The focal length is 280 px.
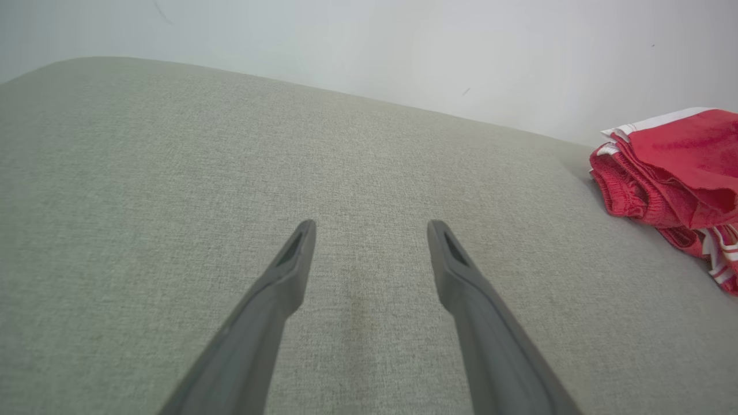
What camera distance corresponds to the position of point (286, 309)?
78mm

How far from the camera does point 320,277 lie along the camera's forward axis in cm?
16.2

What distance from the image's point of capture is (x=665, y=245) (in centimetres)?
28.2

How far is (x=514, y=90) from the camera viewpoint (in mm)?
607

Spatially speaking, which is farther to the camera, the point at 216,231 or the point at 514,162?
the point at 514,162

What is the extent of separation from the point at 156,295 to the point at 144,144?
0.129 m

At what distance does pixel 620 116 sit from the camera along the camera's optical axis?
2.257 ft

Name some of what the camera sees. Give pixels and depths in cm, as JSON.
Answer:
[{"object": "garment", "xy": [675, 167], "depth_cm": 28.5}]

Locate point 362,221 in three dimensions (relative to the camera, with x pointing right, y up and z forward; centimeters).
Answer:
(-0.3, -1.5, 19.6)

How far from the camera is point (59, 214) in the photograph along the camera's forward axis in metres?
0.152

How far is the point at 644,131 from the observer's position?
1.027 ft

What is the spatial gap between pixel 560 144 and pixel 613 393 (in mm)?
399

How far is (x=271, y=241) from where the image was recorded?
6.69 inches

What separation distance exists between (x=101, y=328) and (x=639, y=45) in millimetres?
930

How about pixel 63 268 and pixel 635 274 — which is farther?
pixel 635 274

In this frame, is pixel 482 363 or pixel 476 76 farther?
pixel 476 76

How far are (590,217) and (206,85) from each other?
0.424 m

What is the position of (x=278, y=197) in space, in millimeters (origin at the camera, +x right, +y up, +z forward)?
(-62, 1, 194)
